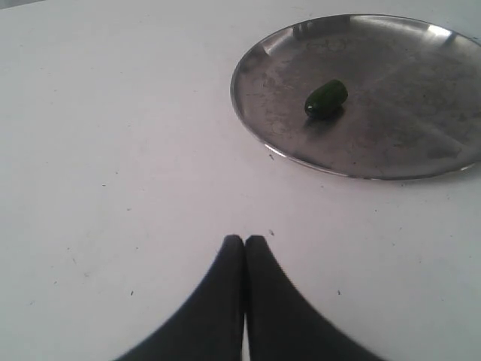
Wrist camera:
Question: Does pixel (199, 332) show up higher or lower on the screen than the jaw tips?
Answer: lower

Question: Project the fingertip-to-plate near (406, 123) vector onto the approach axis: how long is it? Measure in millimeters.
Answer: 206

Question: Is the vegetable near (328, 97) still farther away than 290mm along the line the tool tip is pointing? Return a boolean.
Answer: false

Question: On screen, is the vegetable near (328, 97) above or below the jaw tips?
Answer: above

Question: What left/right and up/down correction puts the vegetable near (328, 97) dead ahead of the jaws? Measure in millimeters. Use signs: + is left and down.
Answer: [-75, -13]

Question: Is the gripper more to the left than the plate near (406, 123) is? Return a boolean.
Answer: true

